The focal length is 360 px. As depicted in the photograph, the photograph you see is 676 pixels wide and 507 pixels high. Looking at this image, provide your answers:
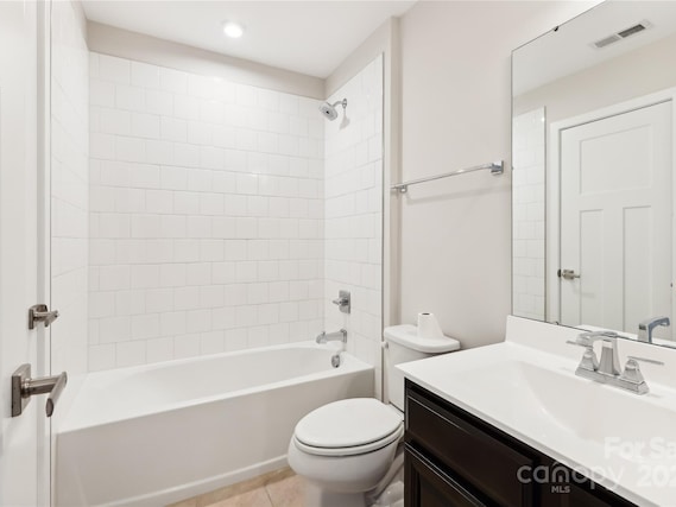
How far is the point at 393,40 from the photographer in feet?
6.72

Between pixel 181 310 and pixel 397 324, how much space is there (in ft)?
4.73

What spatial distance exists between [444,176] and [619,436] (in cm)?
116

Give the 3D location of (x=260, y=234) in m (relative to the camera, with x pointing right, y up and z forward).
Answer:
(-0.57, 0.14, 2.65)

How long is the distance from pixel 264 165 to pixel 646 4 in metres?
2.18

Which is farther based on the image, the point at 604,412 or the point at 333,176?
the point at 333,176

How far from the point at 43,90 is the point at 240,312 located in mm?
1857

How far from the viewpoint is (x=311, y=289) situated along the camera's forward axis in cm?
284

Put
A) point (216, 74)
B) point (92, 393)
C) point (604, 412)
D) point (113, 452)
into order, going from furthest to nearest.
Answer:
1. point (216, 74)
2. point (92, 393)
3. point (113, 452)
4. point (604, 412)

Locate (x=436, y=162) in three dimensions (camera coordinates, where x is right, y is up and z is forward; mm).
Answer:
(504, 466, 1808)

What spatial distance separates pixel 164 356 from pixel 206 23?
209 centimetres

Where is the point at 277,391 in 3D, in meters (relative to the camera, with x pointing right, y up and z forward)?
(-0.33, -0.76, 1.99)

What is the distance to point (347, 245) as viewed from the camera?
8.33ft

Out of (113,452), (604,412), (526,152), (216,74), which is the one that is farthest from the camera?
(216,74)

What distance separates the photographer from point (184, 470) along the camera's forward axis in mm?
1782

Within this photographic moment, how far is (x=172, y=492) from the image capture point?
1756mm

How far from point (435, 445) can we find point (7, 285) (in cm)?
104

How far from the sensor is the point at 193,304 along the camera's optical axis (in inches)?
96.8

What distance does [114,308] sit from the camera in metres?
2.25

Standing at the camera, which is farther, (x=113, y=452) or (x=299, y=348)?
(x=299, y=348)

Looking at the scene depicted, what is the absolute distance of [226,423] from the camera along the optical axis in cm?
187

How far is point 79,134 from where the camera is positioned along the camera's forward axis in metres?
1.93

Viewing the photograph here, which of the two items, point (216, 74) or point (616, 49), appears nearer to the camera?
point (616, 49)
